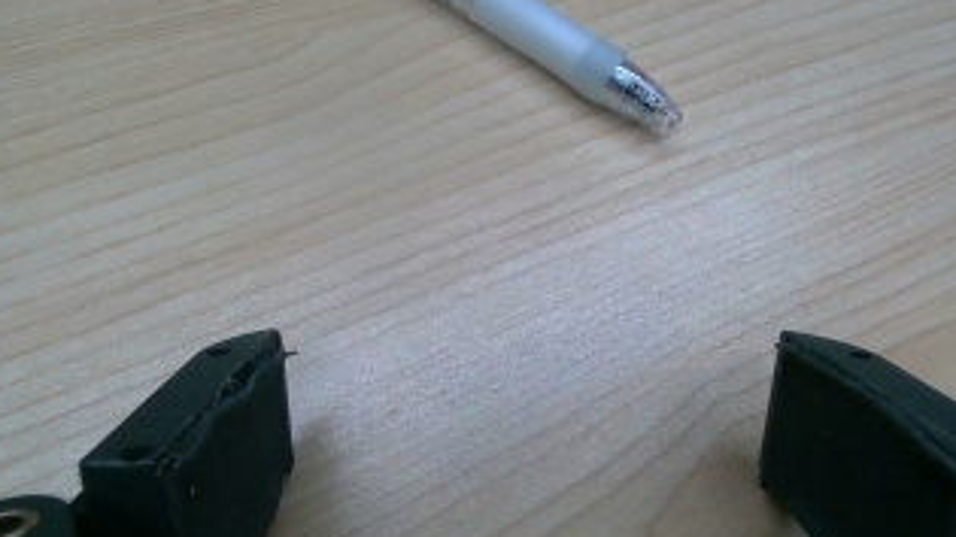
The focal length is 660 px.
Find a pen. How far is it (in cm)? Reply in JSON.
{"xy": [593, 80], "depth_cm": 13.6}
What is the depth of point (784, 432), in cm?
8.5
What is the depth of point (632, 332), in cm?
11.6
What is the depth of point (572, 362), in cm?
11.3
